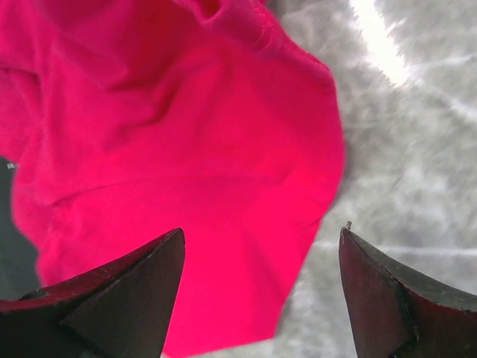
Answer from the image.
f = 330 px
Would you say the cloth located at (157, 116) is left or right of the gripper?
left

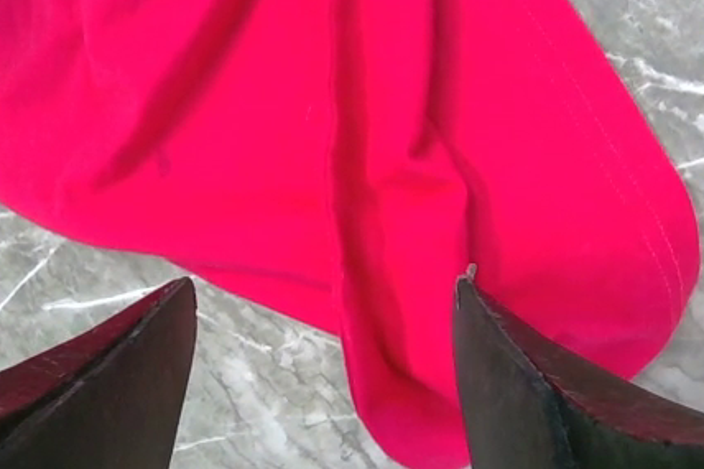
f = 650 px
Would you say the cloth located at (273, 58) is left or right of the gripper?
left

